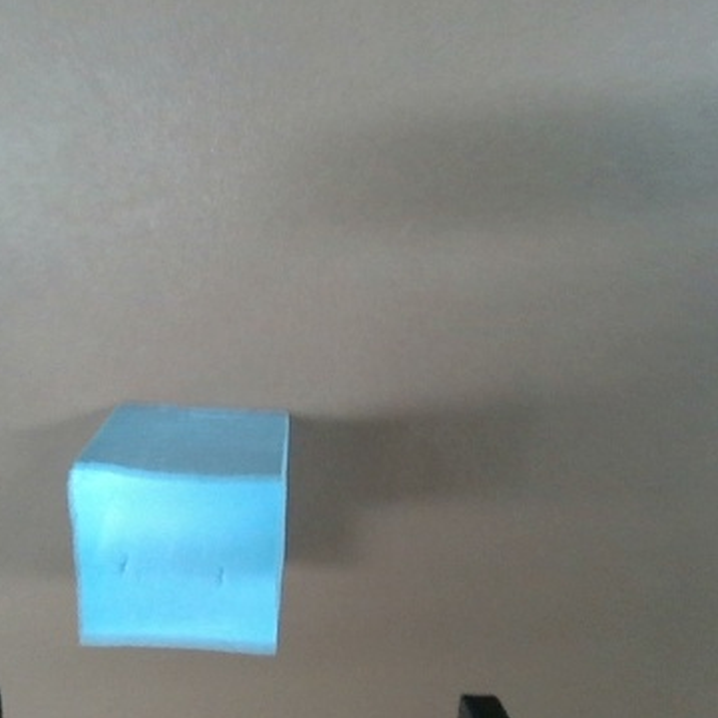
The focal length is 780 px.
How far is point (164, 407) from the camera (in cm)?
26.5
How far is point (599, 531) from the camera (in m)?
0.276
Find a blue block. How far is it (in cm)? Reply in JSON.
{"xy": [180, 531], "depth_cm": 21.9}
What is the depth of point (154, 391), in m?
0.264
